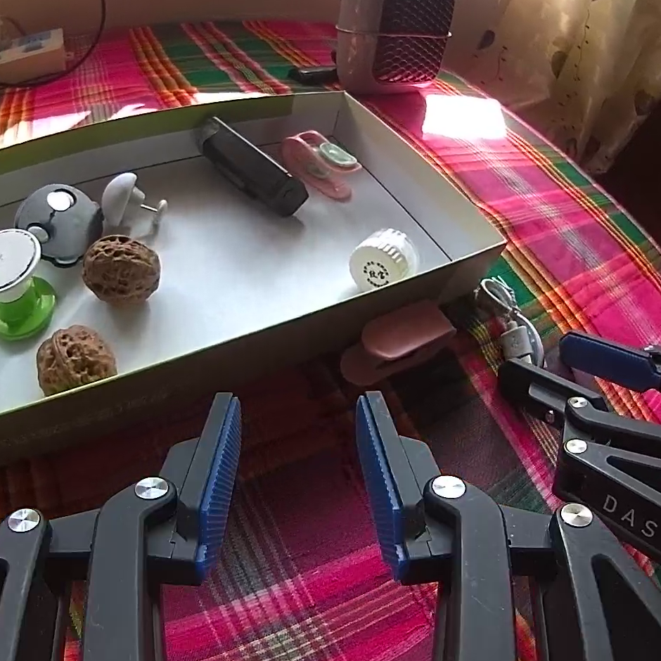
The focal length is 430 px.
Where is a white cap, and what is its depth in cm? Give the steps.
Location: (385, 264)
Edges: (349, 270), (415, 246)
Apparent size = sqrt((415 - 349)^2 + (270 - 246)^2) = 70 px
Actual size: about 3.1 cm
Depth = focal length * actual size / apparent size = 430 * 3.1 / 70 = 19.0 cm
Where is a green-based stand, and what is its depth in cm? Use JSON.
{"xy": [12, 287], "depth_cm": 12.8}
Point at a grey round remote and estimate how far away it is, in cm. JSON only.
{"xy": [59, 216], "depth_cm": 16.7}
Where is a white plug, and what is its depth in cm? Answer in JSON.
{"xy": [123, 196], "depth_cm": 18.0}
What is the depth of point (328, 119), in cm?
26.5
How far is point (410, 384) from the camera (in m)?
0.170
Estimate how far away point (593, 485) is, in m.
0.095
